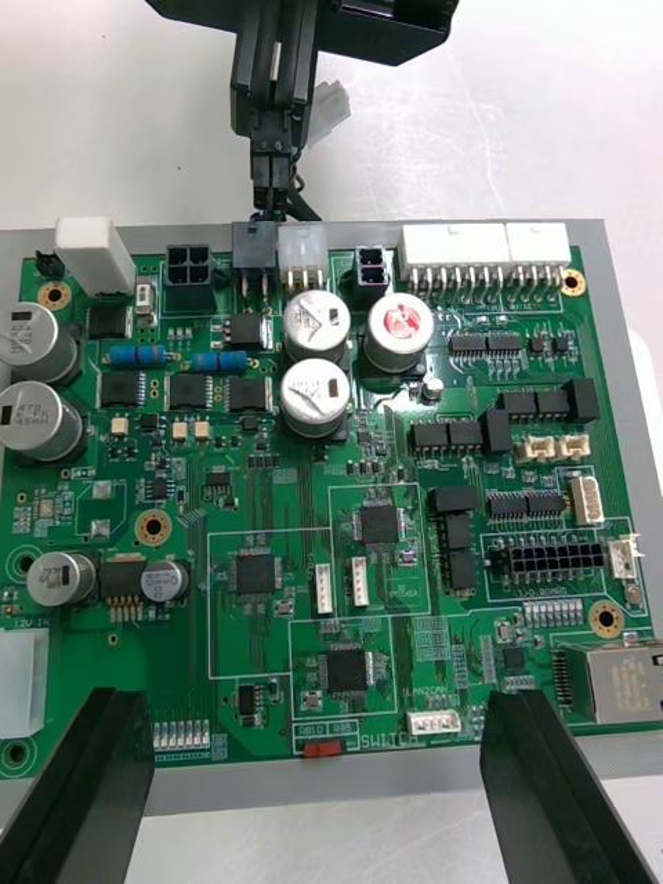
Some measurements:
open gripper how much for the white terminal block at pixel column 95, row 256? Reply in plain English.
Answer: Somewhere near 1.8 centimetres.
